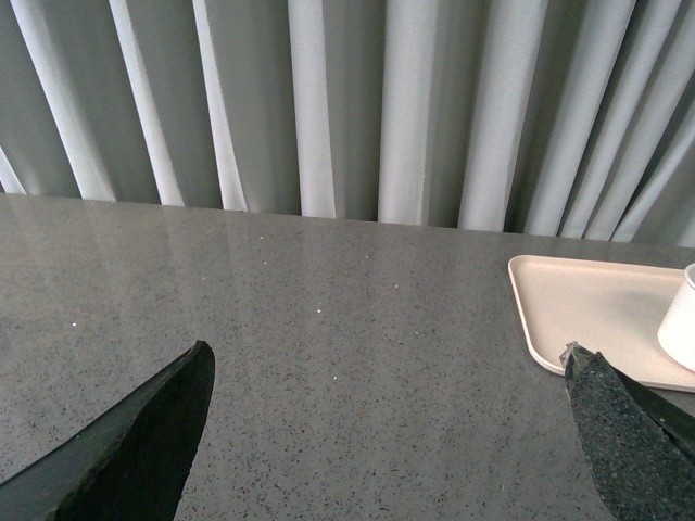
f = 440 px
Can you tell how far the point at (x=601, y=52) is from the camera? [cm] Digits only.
51.5
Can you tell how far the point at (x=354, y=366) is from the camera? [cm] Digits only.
42.9
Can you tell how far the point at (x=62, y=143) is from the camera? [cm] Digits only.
74.2
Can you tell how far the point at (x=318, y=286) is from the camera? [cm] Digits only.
54.8
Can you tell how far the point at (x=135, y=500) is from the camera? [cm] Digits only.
7.0
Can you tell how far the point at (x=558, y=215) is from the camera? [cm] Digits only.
66.2
